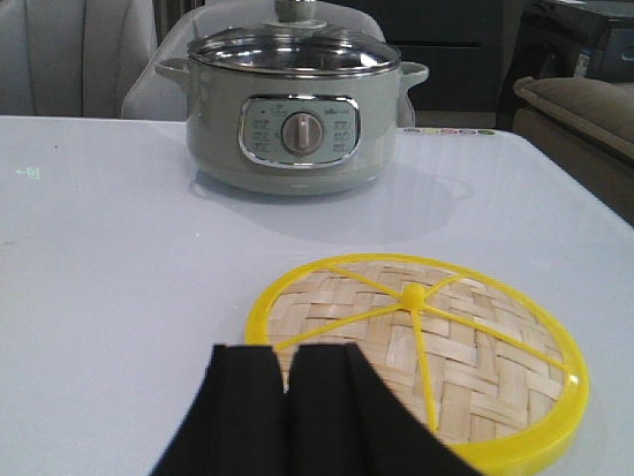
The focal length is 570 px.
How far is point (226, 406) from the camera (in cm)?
9.6
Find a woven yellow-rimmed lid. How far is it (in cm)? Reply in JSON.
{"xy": [480, 362], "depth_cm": 34.2}
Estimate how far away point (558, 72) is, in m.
1.864
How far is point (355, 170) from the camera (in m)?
0.595
